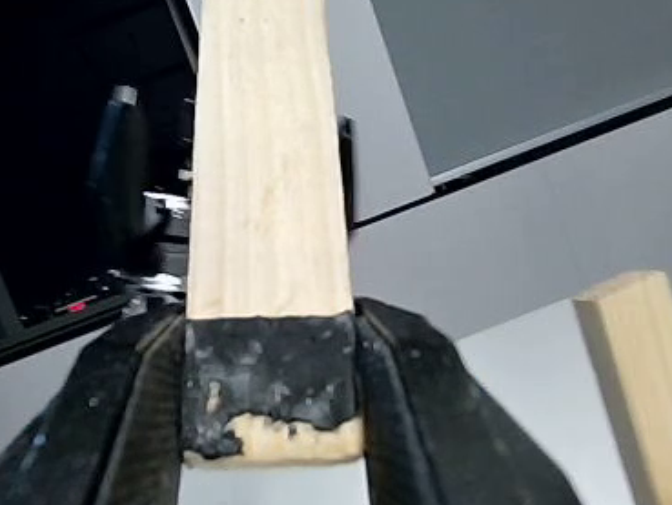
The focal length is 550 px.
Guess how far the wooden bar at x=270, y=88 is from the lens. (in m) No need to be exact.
0.11 m
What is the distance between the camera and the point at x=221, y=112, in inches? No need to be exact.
4 in
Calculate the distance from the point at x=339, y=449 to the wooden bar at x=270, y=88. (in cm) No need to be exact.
7 cm
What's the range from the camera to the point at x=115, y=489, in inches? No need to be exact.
2 in
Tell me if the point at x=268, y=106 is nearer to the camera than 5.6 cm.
No
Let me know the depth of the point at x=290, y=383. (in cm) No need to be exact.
8 cm
